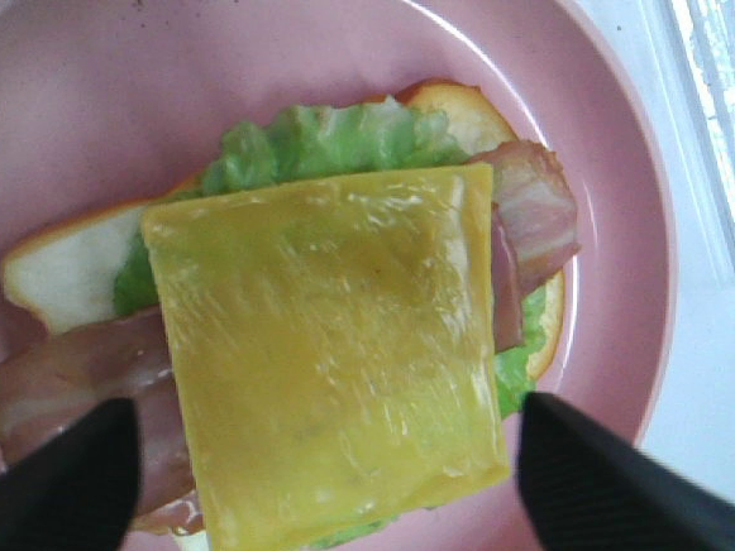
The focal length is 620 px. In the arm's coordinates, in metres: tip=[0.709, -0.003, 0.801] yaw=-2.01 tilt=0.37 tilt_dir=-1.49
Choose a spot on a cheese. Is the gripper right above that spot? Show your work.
Cheese: at (319, 359)
Spot straight below the gripper: (308, 415)
Gap right in the image ~ 0.003 m
Gap up in the image ~ 0.012 m
Image right, in the arm's axes = (cos(yaw), sin(yaw)) = (cos(-2.01), sin(-2.01)) = (-0.425, -0.905)
Image up, in the arm's axes = (-sin(yaw), cos(yaw)) = (0.905, -0.425)
Move = gap right * image right + gap up * image up = 0.003 * (-0.425, -0.905) + 0.012 * (0.905, -0.425) = (0.010, -0.008) m
Target = tip + move = (0.709, -0.003) + (0.010, -0.008) = (0.719, -0.011) m
Length of the move = sqrt(0.010**2 + (-0.008)**2) = 0.013 m
Lined up (within 0.02 m)? 0.013 < 0.02, so yes
